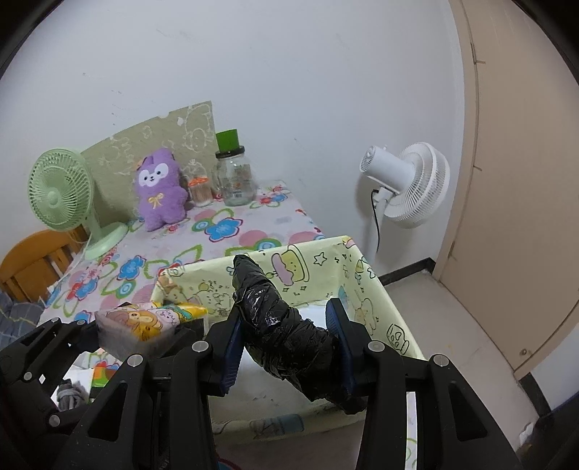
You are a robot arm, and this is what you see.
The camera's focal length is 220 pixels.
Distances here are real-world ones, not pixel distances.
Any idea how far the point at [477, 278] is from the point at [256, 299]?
1.232 m or so.
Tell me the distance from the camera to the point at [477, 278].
0.827 m, roughly.
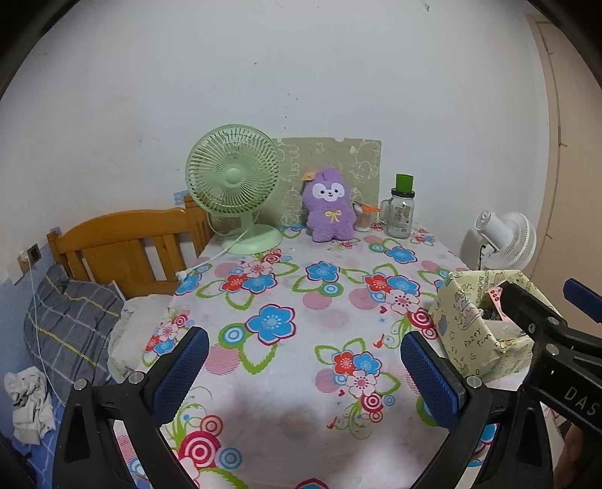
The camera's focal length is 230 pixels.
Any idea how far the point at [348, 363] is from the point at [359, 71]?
0.763 m or so.
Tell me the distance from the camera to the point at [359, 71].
0.513 m, roughly.
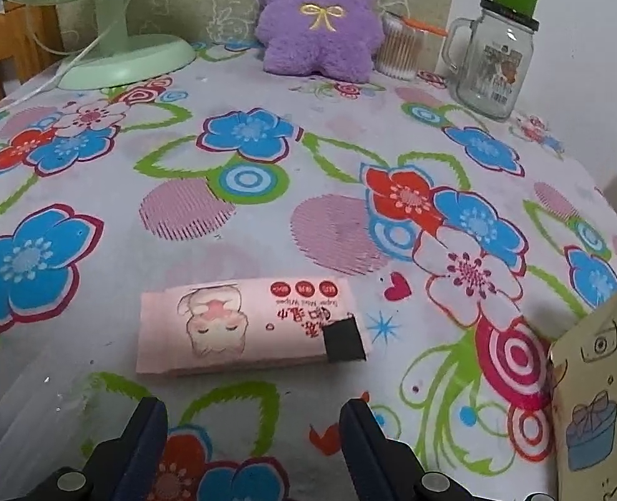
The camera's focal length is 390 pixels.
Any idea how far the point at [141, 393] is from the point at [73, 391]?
0.029 m or so.
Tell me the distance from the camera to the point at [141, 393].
0.127 m, roughly.
